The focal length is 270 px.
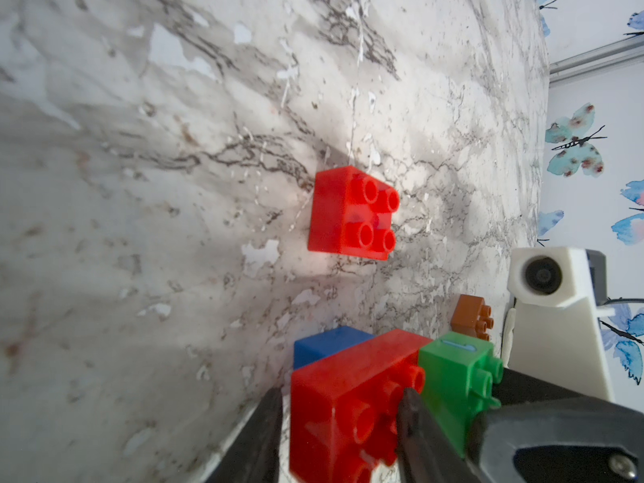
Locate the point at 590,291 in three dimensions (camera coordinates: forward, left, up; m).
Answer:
(0.119, -0.125, -0.022)

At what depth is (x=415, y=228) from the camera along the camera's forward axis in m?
0.168

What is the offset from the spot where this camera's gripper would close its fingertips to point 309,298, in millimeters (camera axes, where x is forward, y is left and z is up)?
(16, 10, 30)

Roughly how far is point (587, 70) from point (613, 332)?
51.6 centimetres

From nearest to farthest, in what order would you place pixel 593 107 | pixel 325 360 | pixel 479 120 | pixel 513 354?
pixel 325 360
pixel 513 354
pixel 479 120
pixel 593 107

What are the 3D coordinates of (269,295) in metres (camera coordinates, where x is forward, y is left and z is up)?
(0.098, 0.018, -0.018)

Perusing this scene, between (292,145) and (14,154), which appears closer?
(14,154)

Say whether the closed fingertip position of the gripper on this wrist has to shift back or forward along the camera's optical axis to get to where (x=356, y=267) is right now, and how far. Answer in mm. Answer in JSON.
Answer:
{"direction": "forward", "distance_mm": 36}

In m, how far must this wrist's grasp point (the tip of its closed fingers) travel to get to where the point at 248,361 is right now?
0.033

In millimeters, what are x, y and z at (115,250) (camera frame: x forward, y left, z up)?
(68, 50, -2)

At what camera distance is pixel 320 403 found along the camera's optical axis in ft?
0.219

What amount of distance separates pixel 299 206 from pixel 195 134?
0.041 meters

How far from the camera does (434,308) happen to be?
19.2cm

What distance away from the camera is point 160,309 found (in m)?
0.075

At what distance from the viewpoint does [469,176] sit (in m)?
0.228

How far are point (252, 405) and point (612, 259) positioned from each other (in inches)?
29.62

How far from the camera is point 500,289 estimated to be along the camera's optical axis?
319mm

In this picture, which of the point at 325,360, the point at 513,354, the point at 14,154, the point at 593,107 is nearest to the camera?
the point at 14,154

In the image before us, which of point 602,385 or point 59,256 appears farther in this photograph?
point 602,385

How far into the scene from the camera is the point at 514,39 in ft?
1.012

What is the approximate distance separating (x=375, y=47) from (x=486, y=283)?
24.8 cm

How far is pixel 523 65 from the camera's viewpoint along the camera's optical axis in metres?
0.350

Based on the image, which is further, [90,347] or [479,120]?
[479,120]

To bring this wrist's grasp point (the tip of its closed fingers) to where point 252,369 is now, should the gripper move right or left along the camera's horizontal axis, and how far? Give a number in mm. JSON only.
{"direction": "left", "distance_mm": 29}

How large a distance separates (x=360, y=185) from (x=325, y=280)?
0.041 metres

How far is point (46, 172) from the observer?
0.198ft
